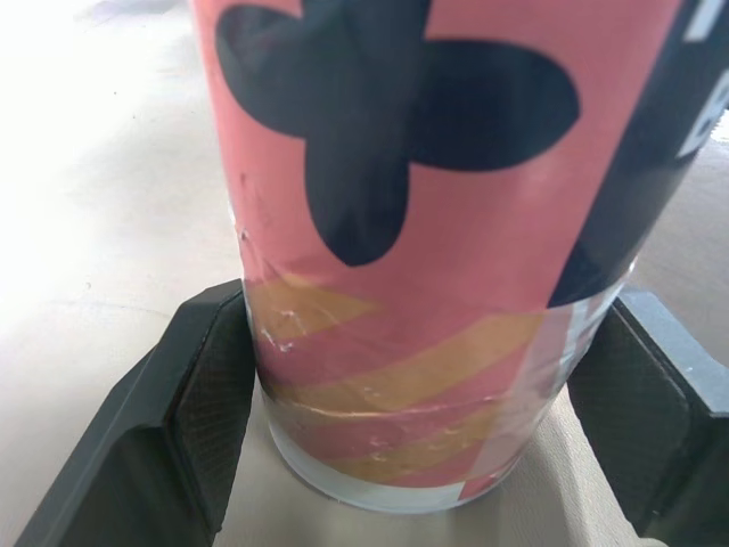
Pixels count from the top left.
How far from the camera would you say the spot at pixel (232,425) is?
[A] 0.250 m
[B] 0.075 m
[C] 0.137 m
B

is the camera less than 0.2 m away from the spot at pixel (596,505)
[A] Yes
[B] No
A

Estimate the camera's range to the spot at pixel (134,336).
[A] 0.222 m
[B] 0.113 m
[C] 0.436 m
B

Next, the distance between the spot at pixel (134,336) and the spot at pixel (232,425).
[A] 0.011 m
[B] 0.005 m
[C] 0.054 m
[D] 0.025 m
C

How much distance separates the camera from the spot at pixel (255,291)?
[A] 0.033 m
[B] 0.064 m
B

